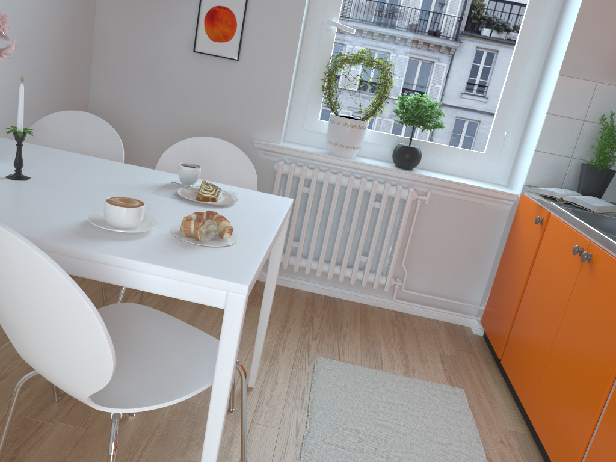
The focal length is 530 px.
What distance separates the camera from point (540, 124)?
105 inches

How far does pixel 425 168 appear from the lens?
3.03 metres

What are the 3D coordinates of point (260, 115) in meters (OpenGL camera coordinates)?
(-0.17, 0.59, -2.88)

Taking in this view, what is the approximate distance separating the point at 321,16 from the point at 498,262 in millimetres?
1634

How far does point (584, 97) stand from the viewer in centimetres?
259

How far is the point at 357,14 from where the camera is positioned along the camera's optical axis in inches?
112

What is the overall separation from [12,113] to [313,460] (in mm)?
1885

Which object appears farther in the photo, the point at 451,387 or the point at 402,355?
the point at 402,355

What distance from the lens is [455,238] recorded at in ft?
9.63

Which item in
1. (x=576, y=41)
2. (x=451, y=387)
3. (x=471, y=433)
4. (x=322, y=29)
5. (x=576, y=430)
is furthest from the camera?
(x=322, y=29)

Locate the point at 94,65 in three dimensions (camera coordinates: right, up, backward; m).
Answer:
(-1.08, 0.87, -2.91)

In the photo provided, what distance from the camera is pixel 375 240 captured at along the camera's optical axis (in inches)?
112

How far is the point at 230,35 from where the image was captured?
2.78 metres

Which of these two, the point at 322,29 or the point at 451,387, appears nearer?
the point at 451,387

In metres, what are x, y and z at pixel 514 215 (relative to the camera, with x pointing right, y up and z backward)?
(1.16, 0.05, -2.78)

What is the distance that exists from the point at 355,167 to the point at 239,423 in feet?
4.88

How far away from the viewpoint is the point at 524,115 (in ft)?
9.51

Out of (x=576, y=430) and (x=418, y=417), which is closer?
(x=576, y=430)

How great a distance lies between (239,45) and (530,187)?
5.27ft

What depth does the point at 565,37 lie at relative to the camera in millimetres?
2589

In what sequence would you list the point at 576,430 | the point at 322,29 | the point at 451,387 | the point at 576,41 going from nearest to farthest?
the point at 576,430 < the point at 451,387 < the point at 576,41 < the point at 322,29

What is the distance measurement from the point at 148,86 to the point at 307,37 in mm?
909

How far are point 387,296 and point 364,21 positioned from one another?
1.52 meters
